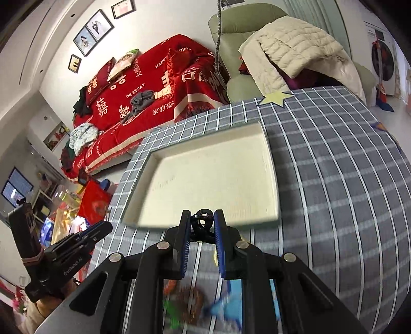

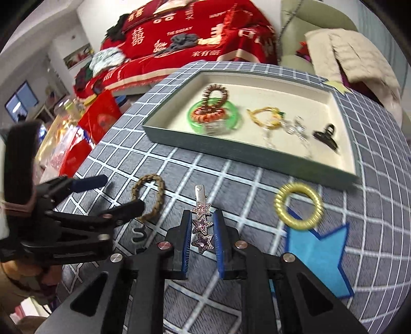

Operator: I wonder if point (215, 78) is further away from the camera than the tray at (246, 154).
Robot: yep
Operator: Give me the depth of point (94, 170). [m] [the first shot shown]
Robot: That's 1.756 meters.
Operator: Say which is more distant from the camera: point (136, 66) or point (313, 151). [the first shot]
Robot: The farther one is point (136, 66).
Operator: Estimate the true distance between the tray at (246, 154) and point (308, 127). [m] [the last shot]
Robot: I'd say 0.131 meters.
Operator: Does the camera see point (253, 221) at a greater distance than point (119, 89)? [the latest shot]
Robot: nope
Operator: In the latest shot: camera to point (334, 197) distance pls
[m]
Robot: Roughly 0.134 meters from the viewpoint.
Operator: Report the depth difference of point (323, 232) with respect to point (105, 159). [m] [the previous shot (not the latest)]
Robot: Roughly -1.364 meters.
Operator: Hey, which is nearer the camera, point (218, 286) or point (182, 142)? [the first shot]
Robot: The closer one is point (218, 286).
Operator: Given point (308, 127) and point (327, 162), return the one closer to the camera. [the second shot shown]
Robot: Point (327, 162) is in front.
